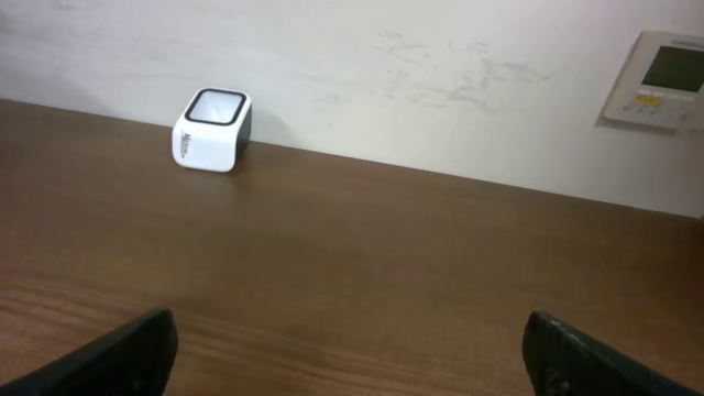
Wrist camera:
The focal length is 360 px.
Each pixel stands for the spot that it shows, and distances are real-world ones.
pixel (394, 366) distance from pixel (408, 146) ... 0.407 meters
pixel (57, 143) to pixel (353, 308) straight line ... 0.519 meters
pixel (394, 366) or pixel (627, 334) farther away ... Pixel (627, 334)
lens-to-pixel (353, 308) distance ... 0.327 meters
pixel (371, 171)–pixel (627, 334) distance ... 0.388 meters
